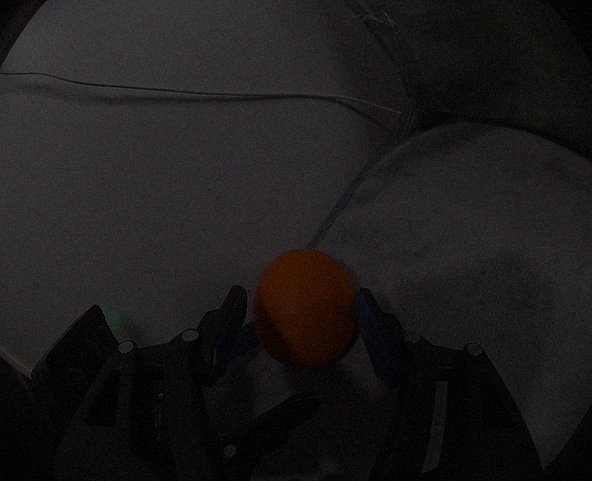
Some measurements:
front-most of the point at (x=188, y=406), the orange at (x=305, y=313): point at (x=188, y=406)
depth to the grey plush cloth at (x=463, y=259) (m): 0.093
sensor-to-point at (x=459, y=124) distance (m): 0.113
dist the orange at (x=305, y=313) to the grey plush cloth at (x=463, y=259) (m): 0.086
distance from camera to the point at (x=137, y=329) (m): 0.152
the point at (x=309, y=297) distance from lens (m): 0.114
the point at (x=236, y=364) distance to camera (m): 0.174
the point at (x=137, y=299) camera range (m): 0.143
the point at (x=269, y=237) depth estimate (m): 0.173
